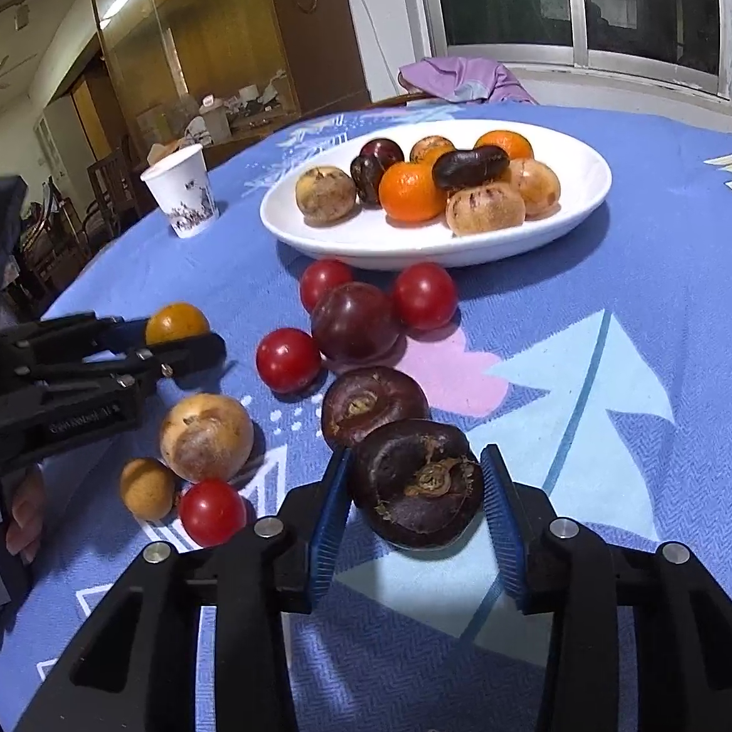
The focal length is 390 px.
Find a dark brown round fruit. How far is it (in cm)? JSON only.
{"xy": [369, 398], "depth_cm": 14.4}
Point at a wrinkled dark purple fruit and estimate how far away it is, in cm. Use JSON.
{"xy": [365, 169], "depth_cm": 25.0}
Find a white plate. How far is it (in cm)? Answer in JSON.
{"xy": [421, 245], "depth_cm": 17.2}
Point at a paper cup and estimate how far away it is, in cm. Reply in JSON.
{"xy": [177, 180], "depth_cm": 29.2}
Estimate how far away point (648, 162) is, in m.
0.305
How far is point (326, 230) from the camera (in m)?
0.259
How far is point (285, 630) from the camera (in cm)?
10.3
